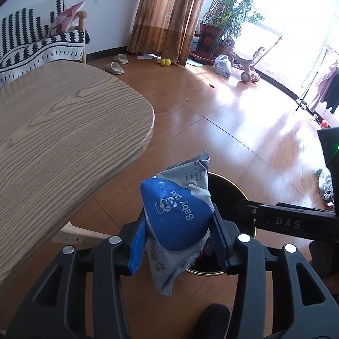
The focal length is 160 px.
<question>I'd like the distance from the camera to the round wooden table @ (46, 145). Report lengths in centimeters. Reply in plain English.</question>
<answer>The z-distance from the camera to the round wooden table @ (46, 145) is 13.9 cm.</answer>
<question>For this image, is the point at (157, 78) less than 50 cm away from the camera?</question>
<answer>no</answer>
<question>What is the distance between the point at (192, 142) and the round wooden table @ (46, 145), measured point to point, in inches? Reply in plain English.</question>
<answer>Measured in 3D, the distance from the point at (192, 142) to the round wooden table @ (46, 145) is 28.9 in.</answer>
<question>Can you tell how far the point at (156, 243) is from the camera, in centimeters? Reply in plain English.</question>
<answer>From where the picture was taken, the point at (156, 243) is about 10.1 cm away.</answer>
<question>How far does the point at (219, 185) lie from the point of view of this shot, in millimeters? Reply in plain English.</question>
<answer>Relative to the camera, the point at (219, 185) sits at a depth of 404 mm.</answer>
